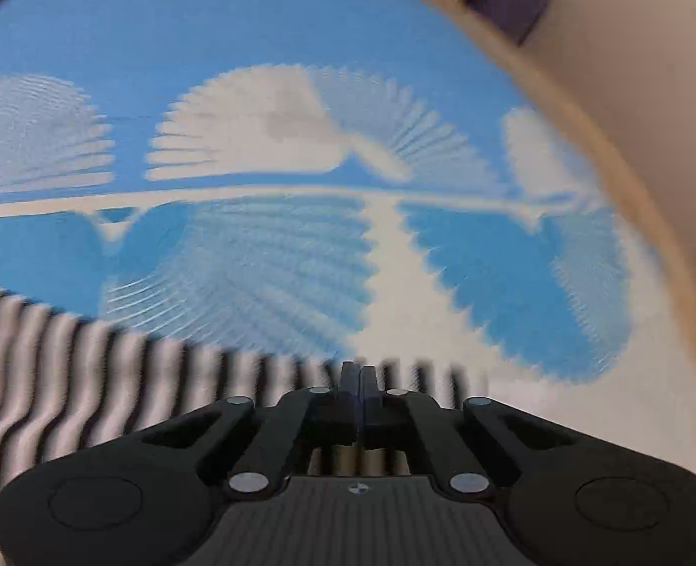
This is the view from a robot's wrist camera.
**Question:** I'd like the distance from the camera to pixel 261,270. Measure in cm.
**Answer:** Pixel 261,270 is at a depth of 17.3 centimetres.

**Question:** Next, the distance between pixel 450,262 and pixel 164,284. Measure in cm.
**Answer:** The distance of pixel 450,262 from pixel 164,284 is about 15.9 centimetres.

**Question:** Range to pixel 526,326, in cm?
**Answer:** In this image, the depth of pixel 526,326 is roughly 21.4 centimetres.

**Question:** distance camera pixel 567,9
Measure in cm.
**Answer:** From the lens, pixel 567,9 is about 62.6 centimetres away.

**Question:** Depth reading at pixel 450,262, in cm?
**Answer:** Relative to the camera, pixel 450,262 sits at a depth of 22.0 centimetres.

**Question:** Is pixel 384,270 less than 40 centimetres out from the lens? Reply YES or NO.
**Answer:** YES

**Question:** Work out how far pixel 189,56 is from the camera's viewpoint. Measure in cm.
**Answer:** From the viewpoint of this photo, pixel 189,56 is 24.9 centimetres away.

**Question:** How far is pixel 164,284 from where the picture was taken, in cm?
**Answer:** The distance between the lens and pixel 164,284 is 15.2 centimetres.

